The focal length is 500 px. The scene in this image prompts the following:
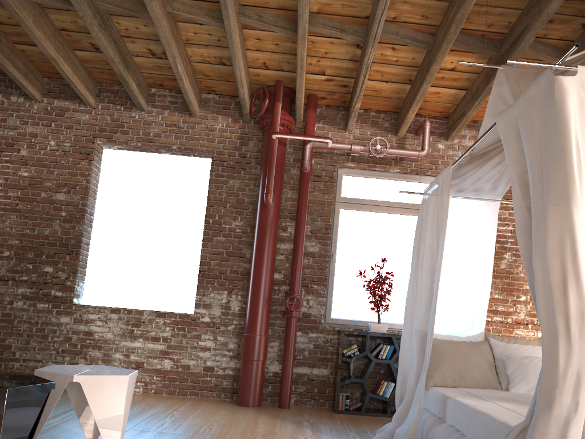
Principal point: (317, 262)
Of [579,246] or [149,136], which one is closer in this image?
[579,246]

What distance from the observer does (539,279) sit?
2.22 m

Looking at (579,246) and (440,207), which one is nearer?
(579,246)

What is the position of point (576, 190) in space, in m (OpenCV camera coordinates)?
(1.07, -0.30, 2.08)

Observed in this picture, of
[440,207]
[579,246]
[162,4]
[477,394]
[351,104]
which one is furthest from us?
[351,104]

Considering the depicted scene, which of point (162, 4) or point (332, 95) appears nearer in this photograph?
point (162, 4)

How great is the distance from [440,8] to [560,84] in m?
2.26

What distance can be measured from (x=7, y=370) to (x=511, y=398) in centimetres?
495

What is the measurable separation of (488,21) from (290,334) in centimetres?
338

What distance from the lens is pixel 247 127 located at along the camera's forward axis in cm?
572

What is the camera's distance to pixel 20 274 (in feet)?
17.8

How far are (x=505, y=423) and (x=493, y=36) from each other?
3338 millimetres

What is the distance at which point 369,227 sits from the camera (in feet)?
18.9

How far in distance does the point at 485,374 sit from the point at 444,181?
1519mm

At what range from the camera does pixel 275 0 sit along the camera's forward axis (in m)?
4.10

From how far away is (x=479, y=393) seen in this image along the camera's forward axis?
356cm

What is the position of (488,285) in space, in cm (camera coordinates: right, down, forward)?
(148, 19, 438)

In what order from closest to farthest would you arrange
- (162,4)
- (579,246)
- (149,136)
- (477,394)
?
(579,246) < (477,394) < (162,4) < (149,136)

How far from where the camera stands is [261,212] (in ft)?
17.4

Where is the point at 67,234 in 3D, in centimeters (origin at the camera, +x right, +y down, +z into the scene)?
(-272, -32, 549)

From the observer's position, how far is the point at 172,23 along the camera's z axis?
436 centimetres

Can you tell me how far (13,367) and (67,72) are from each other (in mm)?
3077

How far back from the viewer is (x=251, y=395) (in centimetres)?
509
